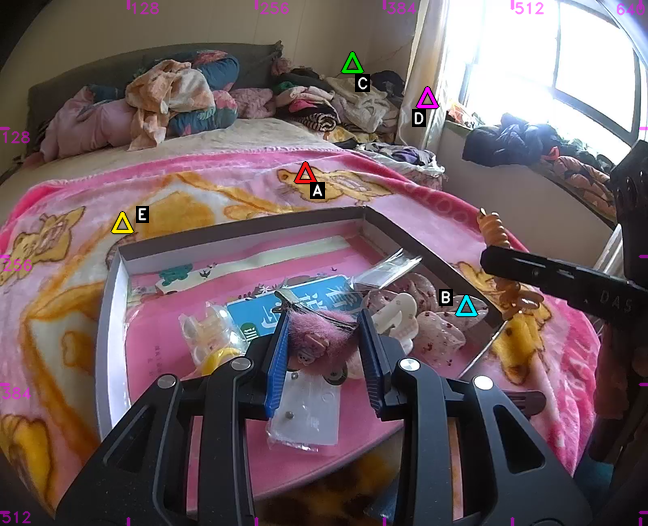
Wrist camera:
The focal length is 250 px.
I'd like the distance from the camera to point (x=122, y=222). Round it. about 27 centimetres
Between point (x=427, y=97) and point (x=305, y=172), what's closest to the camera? point (x=305, y=172)
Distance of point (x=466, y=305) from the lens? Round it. about 19 centimetres
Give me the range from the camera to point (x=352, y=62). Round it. about 185 centimetres
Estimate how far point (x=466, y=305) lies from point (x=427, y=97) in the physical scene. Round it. about 178 centimetres
